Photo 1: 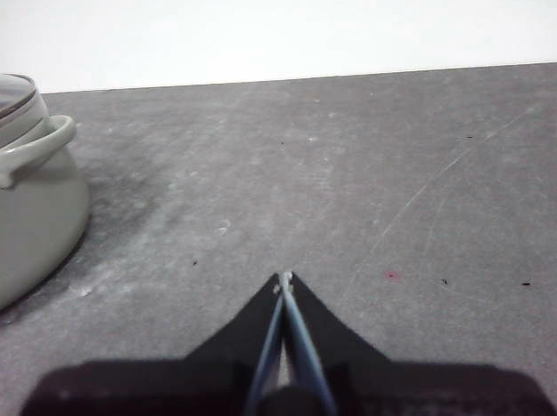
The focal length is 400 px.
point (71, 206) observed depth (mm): 339
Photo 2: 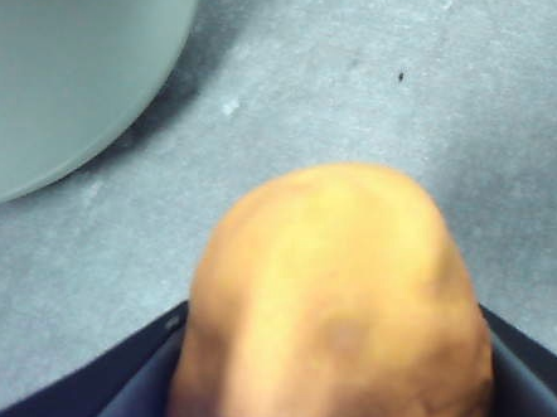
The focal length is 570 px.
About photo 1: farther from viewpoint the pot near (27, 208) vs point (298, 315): pot near (27, 208)
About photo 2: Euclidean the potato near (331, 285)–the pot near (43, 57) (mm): 164
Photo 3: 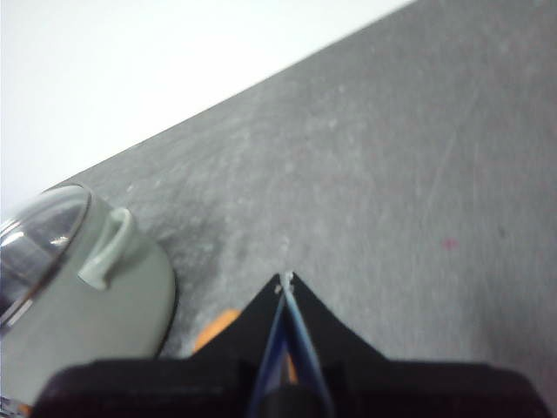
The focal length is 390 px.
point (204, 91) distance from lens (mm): 800
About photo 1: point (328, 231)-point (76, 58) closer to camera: point (328, 231)
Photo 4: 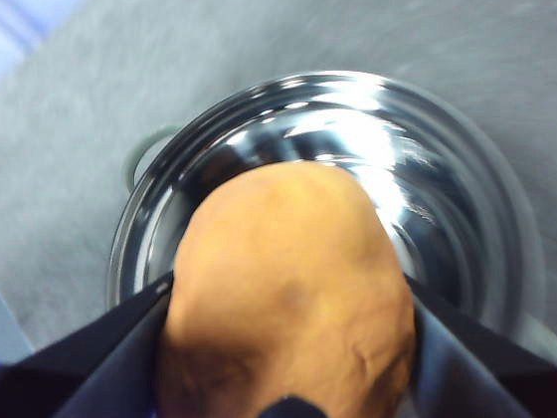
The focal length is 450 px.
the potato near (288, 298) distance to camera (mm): 88
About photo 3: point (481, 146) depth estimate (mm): 359
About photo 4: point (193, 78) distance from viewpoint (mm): 517
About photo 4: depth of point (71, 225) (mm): 485
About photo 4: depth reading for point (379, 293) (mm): 95
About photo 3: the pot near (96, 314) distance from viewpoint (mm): 315
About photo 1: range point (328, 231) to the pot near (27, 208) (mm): 233
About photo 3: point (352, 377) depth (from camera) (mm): 55
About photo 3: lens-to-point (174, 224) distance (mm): 545
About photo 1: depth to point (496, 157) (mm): 420
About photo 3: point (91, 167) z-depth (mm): 950
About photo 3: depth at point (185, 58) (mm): 756
